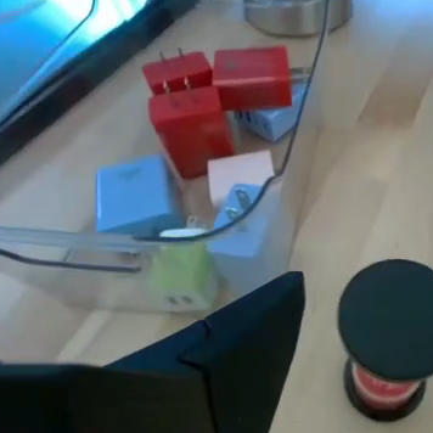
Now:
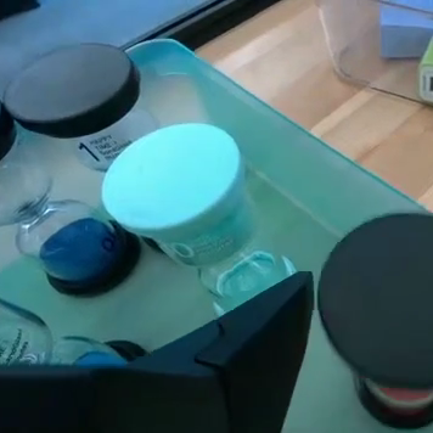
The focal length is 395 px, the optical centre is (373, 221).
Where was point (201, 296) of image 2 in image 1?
out of view
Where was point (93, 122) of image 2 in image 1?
out of view
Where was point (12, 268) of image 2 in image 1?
out of view
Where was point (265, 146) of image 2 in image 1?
out of view
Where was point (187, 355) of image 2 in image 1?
on the gripper
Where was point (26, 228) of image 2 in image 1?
out of view
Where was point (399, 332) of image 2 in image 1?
moved
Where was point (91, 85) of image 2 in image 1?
out of view
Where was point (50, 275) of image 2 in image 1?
out of view
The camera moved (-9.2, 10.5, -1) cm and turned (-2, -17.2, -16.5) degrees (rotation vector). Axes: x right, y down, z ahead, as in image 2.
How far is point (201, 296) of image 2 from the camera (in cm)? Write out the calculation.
In image 1: out of view, so can't triangulate
Estimated depth: about 21.0 cm
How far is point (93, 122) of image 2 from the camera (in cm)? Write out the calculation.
In image 1: out of view, so can't triangulate
Estimated depth: about 14.4 cm
